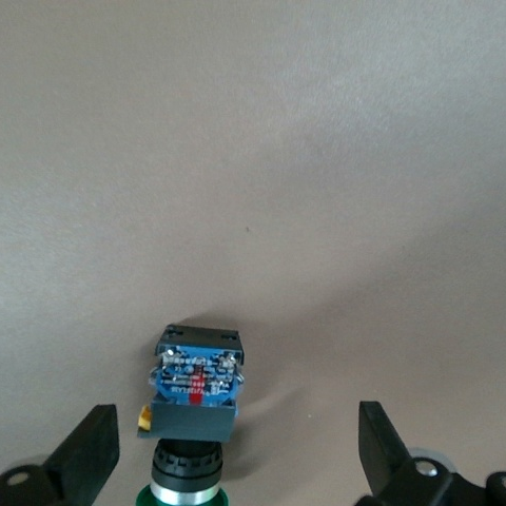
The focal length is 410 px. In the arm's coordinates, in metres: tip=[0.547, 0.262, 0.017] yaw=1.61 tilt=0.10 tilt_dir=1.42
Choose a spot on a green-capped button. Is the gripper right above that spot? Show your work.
Green-capped button: pixel (195, 386)
Going straight down, the gripper lands at: (241, 411)
Gap right in the picture ≈ -0.018 m
Gap up in the picture ≈ 0.012 m
Picture right, in the arm's axes = (cos(yaw), sin(yaw)) = (cos(1.61), sin(1.61)) = (-0.039, 0.999)
Picture up, in the arm's axes = (-sin(yaw), cos(yaw)) = (-0.999, -0.039)
Move = gap right × picture right + gap up × picture up = -0.018 × (-0.039, 0.999) + 0.012 × (-0.999, -0.039) = (-0.011, -0.018) m
Goal = tip + move = (0.547, 0.262) + (-0.011, -0.018) = (0.536, 0.244) m
Distance to move = √((-0.011)² + (-0.018)²) = 0.021 m
Lined up (within 0.02 m)? 0.021 ≥ 0.02, so no
